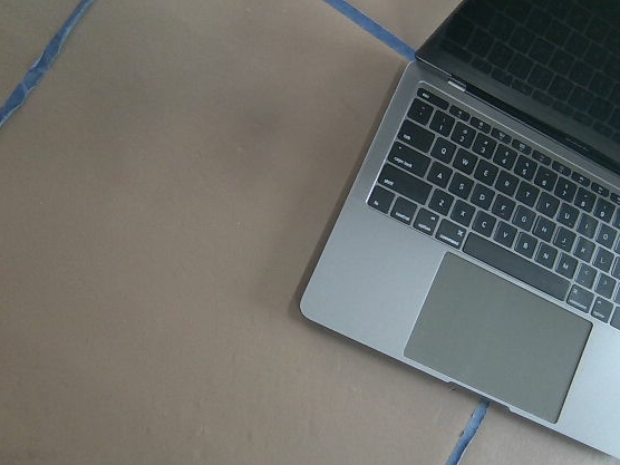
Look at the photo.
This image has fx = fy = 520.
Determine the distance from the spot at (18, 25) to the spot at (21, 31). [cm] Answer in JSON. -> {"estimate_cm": 0.5}
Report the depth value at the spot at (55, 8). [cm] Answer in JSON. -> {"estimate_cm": 36.5}
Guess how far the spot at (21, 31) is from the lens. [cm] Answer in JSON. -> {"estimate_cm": 36.0}
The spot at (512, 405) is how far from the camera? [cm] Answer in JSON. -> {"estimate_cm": 39.1}
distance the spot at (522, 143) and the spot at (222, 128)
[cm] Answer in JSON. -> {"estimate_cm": 23.5}
